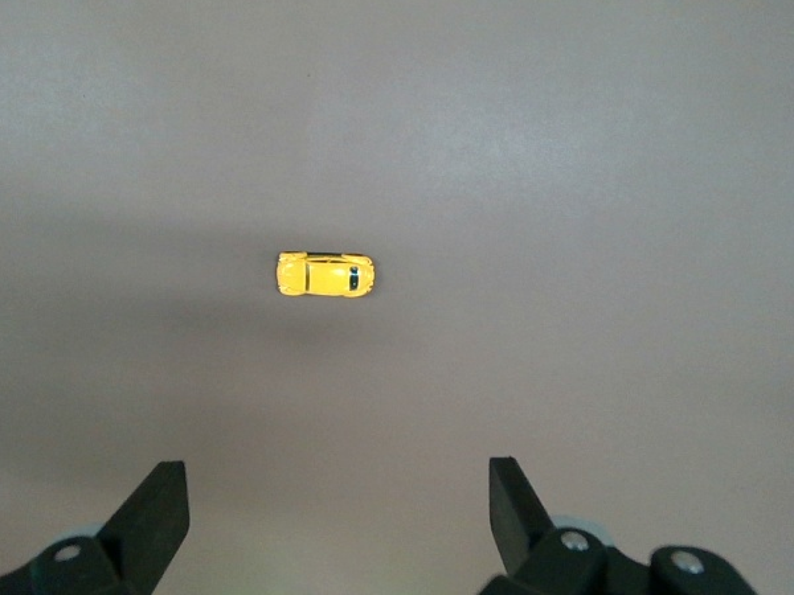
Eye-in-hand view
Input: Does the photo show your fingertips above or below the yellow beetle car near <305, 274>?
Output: Below
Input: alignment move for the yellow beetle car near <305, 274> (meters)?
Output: Left 0.057 meters, up 0.022 meters
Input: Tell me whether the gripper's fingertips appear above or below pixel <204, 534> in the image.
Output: Above
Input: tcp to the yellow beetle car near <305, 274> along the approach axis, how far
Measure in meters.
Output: 0.374 meters
